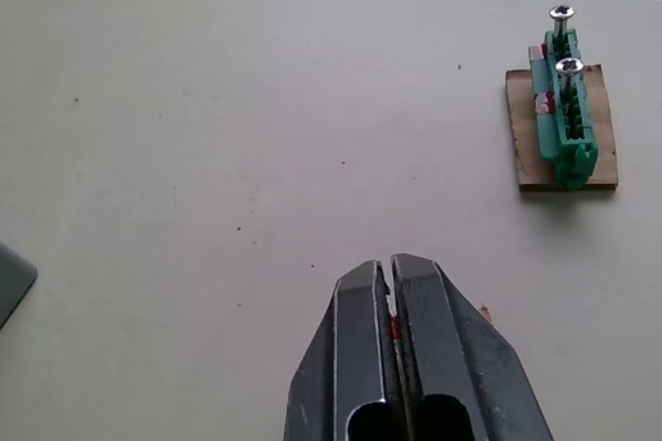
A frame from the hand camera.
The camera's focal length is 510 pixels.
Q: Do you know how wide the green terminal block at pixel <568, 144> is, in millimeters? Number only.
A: 13
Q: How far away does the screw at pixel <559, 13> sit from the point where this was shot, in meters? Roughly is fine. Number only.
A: 0.13
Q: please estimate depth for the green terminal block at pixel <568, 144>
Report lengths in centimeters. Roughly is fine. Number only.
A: 12
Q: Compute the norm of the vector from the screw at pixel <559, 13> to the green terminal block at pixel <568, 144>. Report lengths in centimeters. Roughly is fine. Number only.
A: 4
